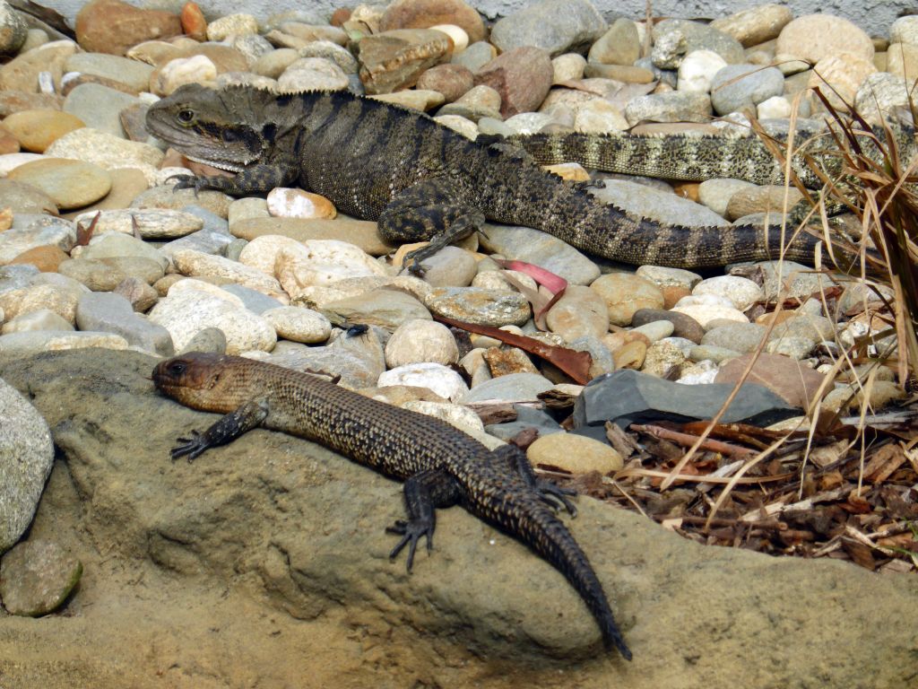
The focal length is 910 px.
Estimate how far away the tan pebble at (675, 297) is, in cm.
748.0
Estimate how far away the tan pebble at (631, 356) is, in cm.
599.6
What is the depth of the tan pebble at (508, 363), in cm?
600.4
